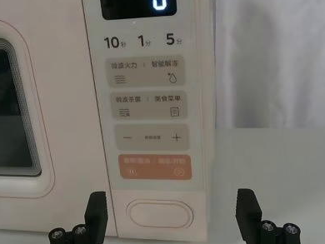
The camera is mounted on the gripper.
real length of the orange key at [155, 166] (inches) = 2.3
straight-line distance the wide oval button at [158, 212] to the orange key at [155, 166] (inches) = 1.8
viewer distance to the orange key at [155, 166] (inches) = 10.3
